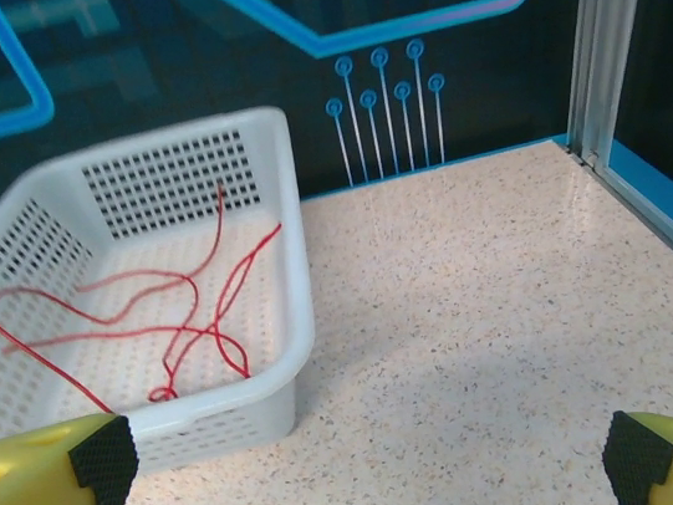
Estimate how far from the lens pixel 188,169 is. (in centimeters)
I'd say 50.6 cm.

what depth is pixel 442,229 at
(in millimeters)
Pixel 442,229 sits about 456 mm away.

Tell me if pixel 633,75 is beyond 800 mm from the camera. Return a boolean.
false

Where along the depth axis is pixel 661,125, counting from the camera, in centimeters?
Approximately 45.1 cm.

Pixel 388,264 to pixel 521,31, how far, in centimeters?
About 27.9 cm apart.

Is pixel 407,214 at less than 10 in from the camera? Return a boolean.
false

